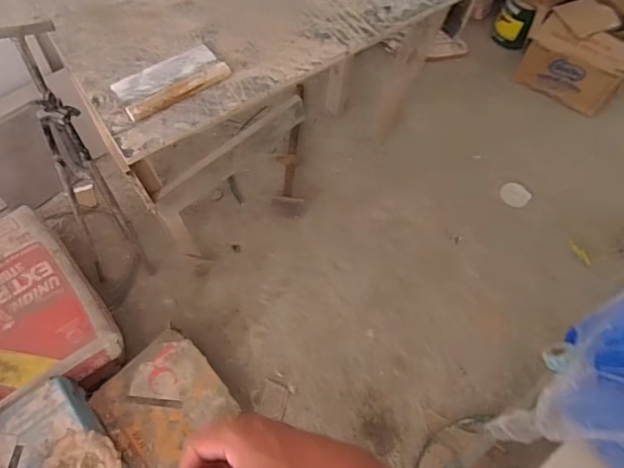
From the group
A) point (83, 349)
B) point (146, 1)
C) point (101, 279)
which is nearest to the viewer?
point (146, 1)

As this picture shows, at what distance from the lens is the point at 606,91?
78.53 inches

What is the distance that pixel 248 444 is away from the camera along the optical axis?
386mm

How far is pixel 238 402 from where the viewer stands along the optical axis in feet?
4.609

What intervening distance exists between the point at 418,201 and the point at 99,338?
1122mm

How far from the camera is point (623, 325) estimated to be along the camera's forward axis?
0.507m

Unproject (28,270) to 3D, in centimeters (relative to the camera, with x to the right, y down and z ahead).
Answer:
(-80.2, 10.5, 128.0)

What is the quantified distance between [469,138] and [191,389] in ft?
4.879

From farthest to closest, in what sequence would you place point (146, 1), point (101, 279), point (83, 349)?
1. point (101, 279)
2. point (83, 349)
3. point (146, 1)

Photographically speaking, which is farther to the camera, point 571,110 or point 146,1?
point 571,110

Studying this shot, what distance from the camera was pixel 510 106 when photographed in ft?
7.005

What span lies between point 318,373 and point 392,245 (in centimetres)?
50.8

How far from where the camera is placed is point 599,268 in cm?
186.0

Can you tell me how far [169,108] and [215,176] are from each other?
0.285 meters

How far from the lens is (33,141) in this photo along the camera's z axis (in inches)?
61.80

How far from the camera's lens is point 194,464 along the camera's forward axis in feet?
1.328

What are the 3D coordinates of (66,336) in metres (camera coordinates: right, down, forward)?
(-0.666, 0.276, 1.244)

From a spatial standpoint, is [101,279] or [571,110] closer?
[101,279]

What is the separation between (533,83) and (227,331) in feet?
5.244

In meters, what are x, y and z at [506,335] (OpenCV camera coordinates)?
(0.581, 0.310, 1.594)

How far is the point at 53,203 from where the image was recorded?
1659 millimetres

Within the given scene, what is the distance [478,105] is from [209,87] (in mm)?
1589

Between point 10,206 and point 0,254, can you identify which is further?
point 10,206
